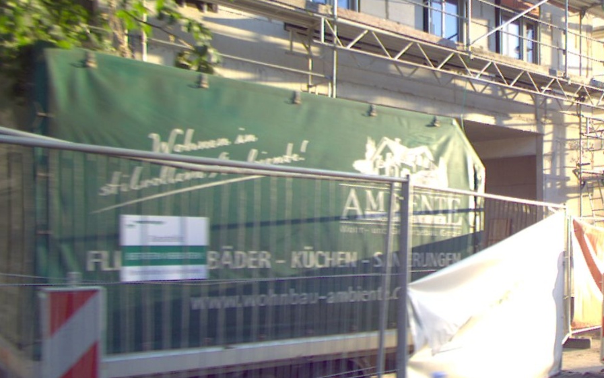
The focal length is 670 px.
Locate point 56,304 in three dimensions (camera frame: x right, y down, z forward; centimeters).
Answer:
(-126, 59, 367)

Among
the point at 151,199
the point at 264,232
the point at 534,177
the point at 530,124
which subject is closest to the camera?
the point at 151,199

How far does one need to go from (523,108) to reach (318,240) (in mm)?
11515

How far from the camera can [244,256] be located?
4.74 meters

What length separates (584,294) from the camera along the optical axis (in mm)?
10043

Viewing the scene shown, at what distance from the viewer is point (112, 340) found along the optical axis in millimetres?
4172

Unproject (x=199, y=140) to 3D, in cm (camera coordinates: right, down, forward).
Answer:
(-66, -30, 462)

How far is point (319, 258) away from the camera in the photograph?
170 inches

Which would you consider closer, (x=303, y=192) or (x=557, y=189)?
(x=303, y=192)

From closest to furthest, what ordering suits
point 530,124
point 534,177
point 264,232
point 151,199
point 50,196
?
point 50,196, point 151,199, point 264,232, point 530,124, point 534,177

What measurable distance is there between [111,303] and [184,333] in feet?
2.00

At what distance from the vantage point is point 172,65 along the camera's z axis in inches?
180

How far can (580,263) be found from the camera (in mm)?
10081

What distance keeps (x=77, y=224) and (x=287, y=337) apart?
66.2 inches

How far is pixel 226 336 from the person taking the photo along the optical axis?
4.70 meters

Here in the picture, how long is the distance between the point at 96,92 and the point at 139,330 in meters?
1.42

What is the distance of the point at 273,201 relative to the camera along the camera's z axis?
433cm

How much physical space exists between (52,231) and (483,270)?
10.6 feet

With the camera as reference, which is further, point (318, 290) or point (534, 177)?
point (534, 177)

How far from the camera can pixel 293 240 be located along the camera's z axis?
4750 millimetres

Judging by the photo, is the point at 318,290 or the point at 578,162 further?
the point at 578,162

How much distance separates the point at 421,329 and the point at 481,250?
1160 millimetres

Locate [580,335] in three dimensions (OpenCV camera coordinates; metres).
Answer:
(4.77, 2.40, 10.81)
